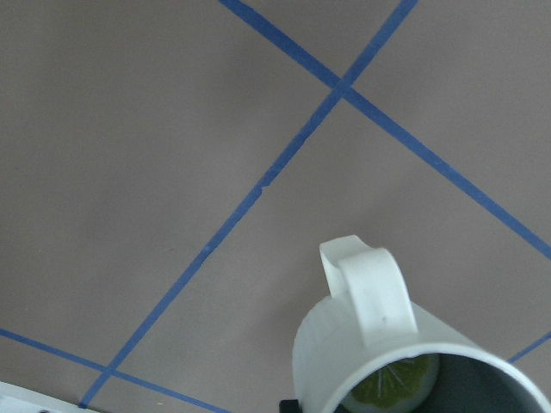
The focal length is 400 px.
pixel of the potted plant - not found
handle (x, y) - column 370, row 292
